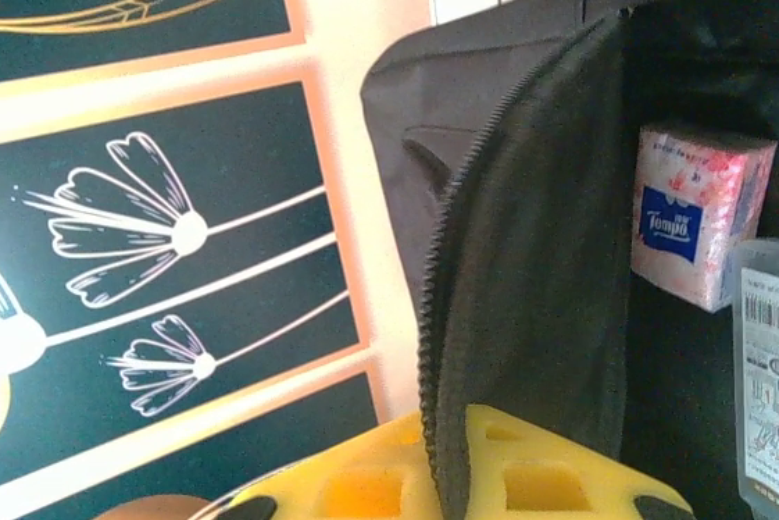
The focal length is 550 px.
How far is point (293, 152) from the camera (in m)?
0.521
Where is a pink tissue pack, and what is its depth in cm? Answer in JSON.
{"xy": [700, 180], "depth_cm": 19.4}
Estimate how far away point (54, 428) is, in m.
0.513
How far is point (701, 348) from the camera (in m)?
0.229
